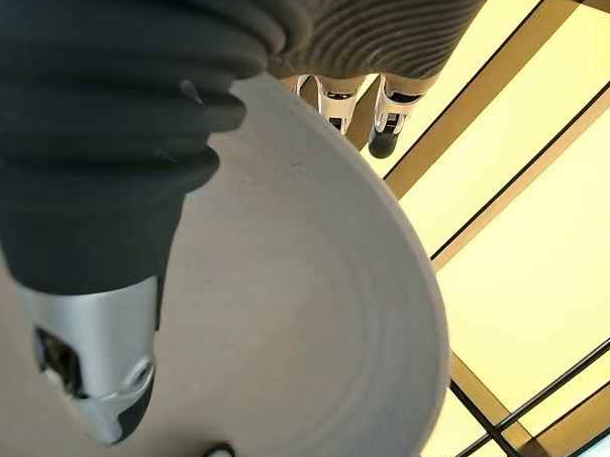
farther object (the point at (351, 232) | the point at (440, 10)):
The point at (351, 232).
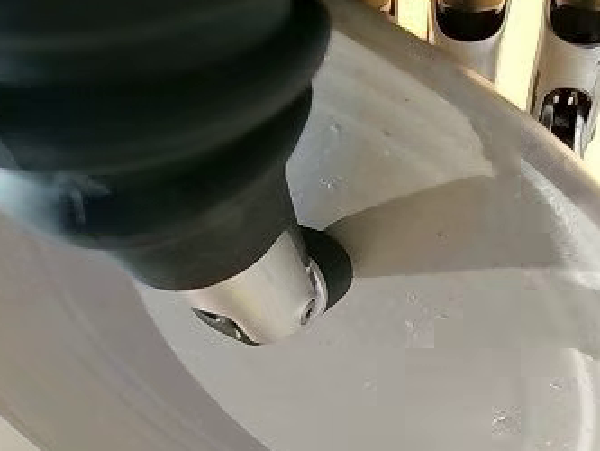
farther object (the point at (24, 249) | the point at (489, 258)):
The point at (24, 249).
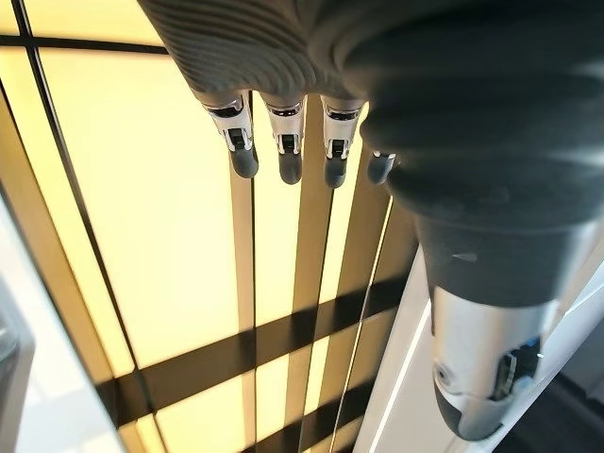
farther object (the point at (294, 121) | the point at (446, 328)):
The point at (294, 121).
